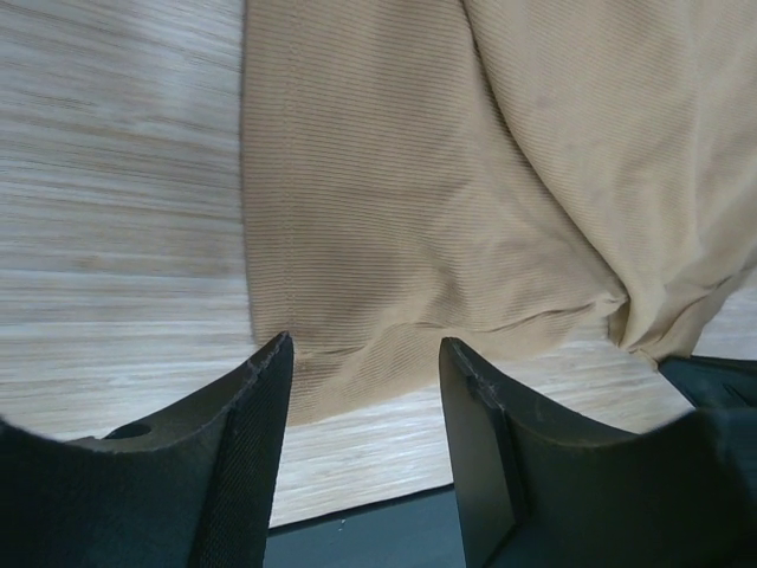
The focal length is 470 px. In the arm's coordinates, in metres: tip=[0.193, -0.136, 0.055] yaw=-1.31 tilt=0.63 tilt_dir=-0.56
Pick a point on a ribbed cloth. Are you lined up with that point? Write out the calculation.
Ribbed cloth: at (495, 174)
Spot straight below the gripper: (317, 288)
Gap right in the picture ≈ 0.084 m
Gap up in the picture ≈ 0.038 m
Picture right, in the arm's axes = (cos(yaw), sin(yaw)) = (cos(-1.31), sin(-1.31)) = (0.258, -0.966)
Picture up, in the arm's axes = (-sin(yaw), cos(yaw)) = (0.966, 0.258)
Move = gap right · picture right + gap up · picture up = 0.084 · (0.258, -0.966) + 0.038 · (0.966, 0.258) = (0.058, -0.071) m
Target = tip + move = (0.193, -0.136) + (0.058, -0.071) = (0.251, -0.207) m
Length of the move = √(0.058² + (-0.071)²) = 0.092 m
Lined up (within 0.02 m)? 0.092 ≥ 0.02, so no
